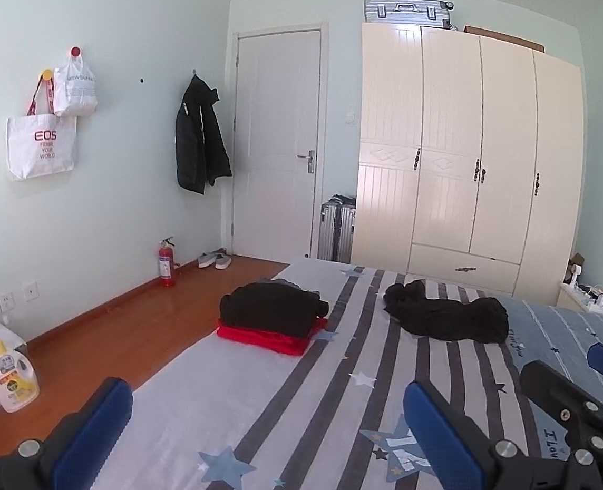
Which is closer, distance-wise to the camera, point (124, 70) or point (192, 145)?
point (124, 70)

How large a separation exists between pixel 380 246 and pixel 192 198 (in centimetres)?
153.5

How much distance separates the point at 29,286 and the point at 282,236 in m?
2.08

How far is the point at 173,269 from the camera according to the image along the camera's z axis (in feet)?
7.46

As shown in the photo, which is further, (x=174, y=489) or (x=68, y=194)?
(x=68, y=194)

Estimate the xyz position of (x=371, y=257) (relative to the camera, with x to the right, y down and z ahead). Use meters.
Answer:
(0.468, 0.079, 2.126)

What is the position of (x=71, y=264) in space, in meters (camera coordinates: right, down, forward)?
(-1.305, 0.078, 1.516)

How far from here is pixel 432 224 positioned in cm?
195.4

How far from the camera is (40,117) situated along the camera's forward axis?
111.3 cm

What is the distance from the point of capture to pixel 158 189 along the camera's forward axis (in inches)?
85.80

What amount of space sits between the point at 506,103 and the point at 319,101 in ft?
4.85

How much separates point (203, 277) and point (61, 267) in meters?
1.18

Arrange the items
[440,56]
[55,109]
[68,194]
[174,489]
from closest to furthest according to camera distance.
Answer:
[174,489], [55,109], [68,194], [440,56]

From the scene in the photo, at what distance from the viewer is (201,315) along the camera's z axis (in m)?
1.91

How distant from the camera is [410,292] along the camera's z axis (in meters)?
1.11

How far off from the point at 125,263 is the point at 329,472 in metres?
1.95

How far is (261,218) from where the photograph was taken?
2924mm

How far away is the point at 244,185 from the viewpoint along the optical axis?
290.2cm

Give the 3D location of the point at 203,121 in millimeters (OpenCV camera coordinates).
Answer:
(-741, -988, 2353)

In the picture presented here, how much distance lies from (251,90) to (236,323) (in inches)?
96.00

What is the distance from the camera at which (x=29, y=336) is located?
4.051 ft

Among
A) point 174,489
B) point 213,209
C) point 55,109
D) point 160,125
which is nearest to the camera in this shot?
point 174,489

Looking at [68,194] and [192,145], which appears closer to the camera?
[68,194]
